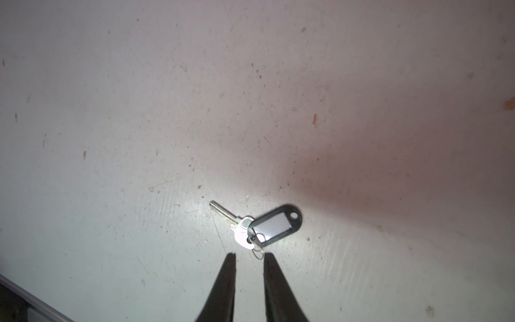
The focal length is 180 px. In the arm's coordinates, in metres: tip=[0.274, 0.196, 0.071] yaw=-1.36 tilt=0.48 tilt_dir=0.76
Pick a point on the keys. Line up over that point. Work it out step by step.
Keys: pixel (250, 226)
Going straight down, the gripper lands at: (268, 220)
Error right in the image: about -0.016 m
Error up in the image: about -0.007 m
Image right, in the arm's axes = (cos(yaw), sin(yaw)) = (cos(-1.36), sin(-1.36)) = (0.209, -0.978)
Image up, in the arm's axes = (-sin(yaw), cos(yaw)) = (0.978, 0.209)
Move = error right * image right + error up * image up = -0.016 * (0.209, -0.978) + (-0.007) * (0.978, 0.209) = (-0.010, 0.014) m
New position = tip + move = (0.274, 0.196) + (-0.010, 0.014) = (0.264, 0.210) m
Length of the move = sqrt((-0.010)^2 + 0.014^2) = 0.017 m
Lined up already (within 0.02 m)? 0.017 < 0.02, so yes
